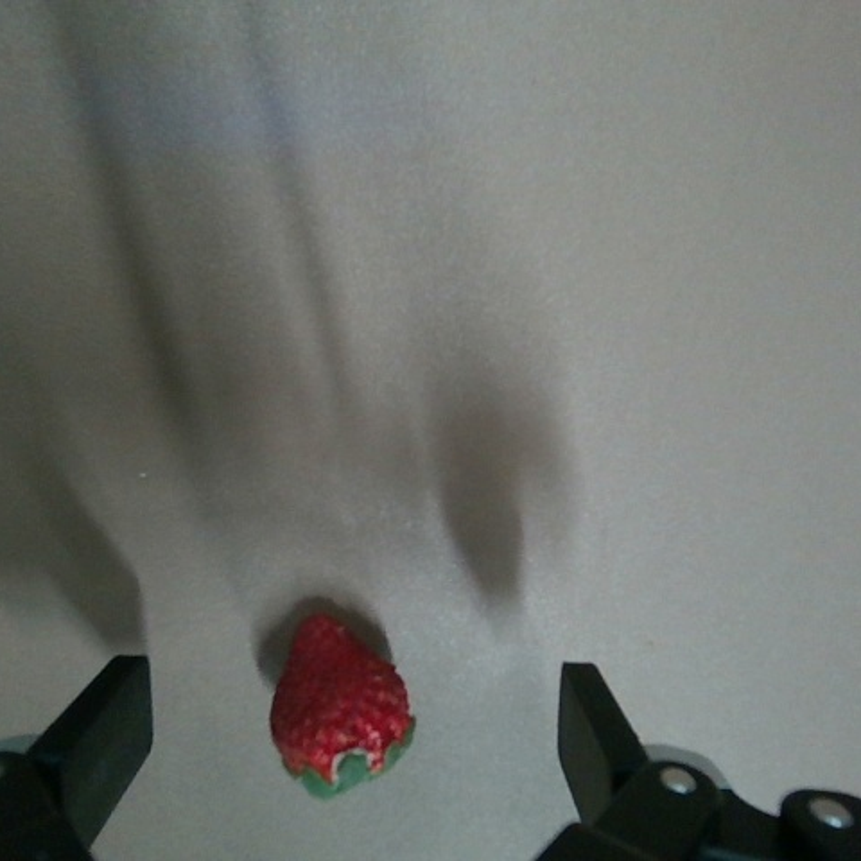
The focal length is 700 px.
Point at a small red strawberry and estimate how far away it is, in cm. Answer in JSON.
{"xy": [341, 709], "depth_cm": 14.1}
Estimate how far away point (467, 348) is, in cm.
14.9
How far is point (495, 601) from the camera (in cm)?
16.8
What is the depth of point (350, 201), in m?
0.138
